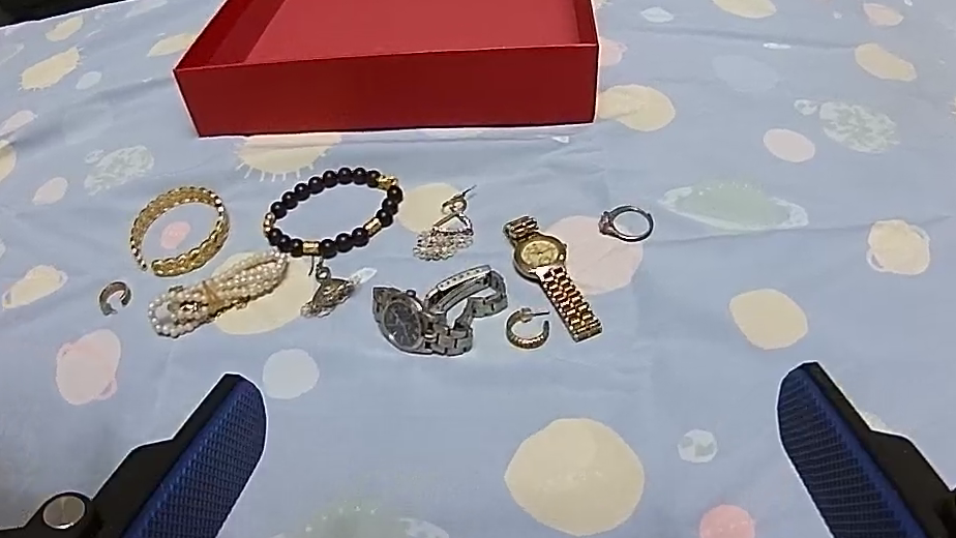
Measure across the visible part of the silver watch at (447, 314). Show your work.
Real span ≈ 5.3 cm
Endpoints: (379, 330), (506, 302)
Span in pixels = √((506 - 379)² + (330 - 302)²) = 130 px
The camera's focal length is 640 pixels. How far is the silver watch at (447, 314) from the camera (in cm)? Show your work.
Depth = focal length · real span / span in pixels = 640 · 5.3 / 130 = 26.1 cm
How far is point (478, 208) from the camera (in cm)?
30.1
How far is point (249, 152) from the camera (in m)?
0.337
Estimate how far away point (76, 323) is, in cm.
25.3
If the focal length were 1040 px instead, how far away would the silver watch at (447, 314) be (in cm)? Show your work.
Depth = focal length · real span / span in pixels = 1040 · 5.3 / 130 = 42.4 cm
